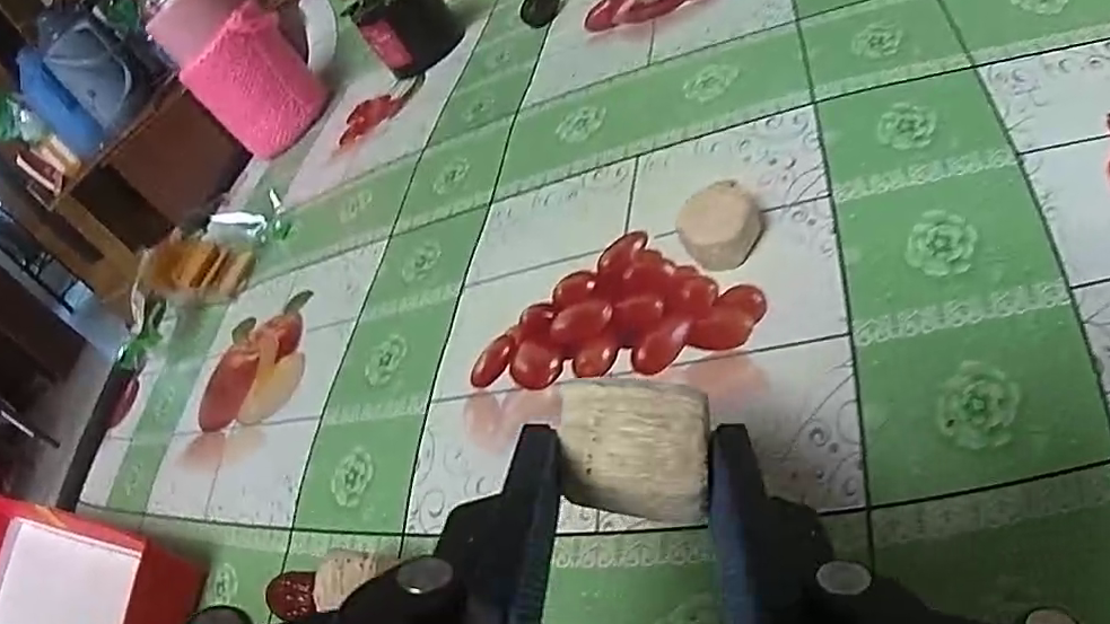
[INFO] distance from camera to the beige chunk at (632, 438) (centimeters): 11.5
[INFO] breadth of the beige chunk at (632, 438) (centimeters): 2.5
